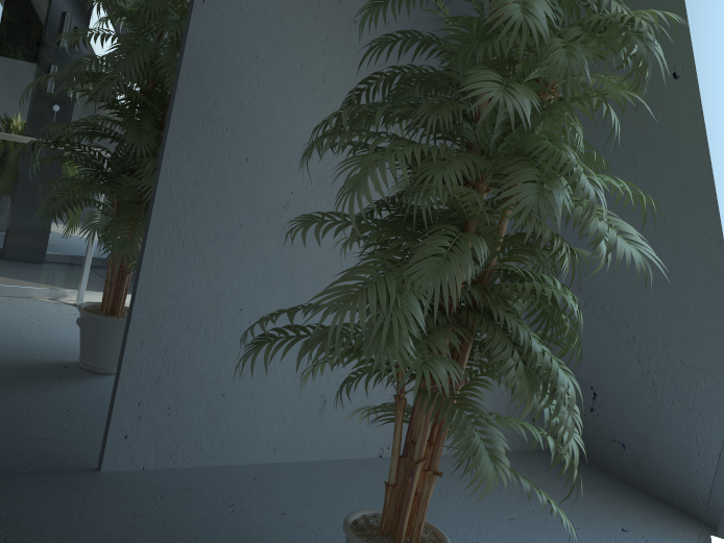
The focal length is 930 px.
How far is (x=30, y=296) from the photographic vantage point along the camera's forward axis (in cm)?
282

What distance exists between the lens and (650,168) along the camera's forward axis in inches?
115

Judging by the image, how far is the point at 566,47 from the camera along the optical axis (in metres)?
2.12

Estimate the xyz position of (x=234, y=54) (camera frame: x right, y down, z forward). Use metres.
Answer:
(-0.41, -0.70, 2.97)

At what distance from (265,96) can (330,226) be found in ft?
3.62

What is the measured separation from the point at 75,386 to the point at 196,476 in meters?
0.52

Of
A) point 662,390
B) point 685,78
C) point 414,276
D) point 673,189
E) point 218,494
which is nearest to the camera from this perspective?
point 414,276

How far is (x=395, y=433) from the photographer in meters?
2.37

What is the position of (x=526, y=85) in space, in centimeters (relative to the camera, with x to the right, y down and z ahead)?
(39, -44, 214)

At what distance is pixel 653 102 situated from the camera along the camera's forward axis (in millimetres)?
2756

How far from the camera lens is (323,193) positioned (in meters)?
3.29

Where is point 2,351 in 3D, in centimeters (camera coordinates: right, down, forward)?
(-106, 24, 282)

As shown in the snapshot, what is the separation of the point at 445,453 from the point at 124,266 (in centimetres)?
168

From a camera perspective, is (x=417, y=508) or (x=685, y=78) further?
(x=685, y=78)

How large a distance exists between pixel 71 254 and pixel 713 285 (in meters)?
2.03

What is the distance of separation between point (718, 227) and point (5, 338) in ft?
7.16

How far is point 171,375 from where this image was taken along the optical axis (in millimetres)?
3134

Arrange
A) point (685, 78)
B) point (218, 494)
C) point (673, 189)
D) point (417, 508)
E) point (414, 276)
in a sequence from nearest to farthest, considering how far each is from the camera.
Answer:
1. point (414, 276)
2. point (417, 508)
3. point (685, 78)
4. point (673, 189)
5. point (218, 494)

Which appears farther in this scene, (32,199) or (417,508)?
(32,199)

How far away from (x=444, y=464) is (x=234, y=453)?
0.93m

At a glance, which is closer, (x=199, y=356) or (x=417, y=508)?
(x=417, y=508)

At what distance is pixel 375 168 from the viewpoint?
1.91 metres

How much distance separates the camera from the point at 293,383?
3420mm
